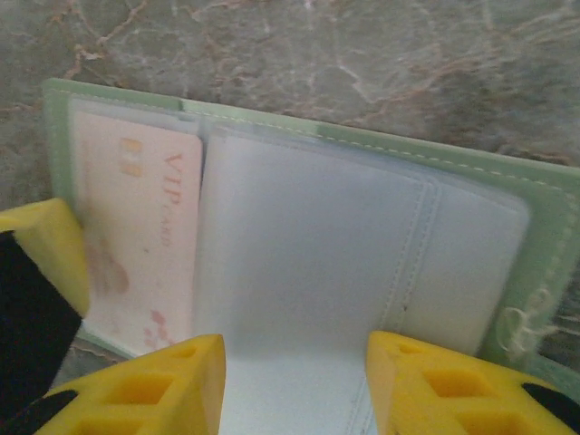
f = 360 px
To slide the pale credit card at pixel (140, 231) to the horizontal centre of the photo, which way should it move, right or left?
right

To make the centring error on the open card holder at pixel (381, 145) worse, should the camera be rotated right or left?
left

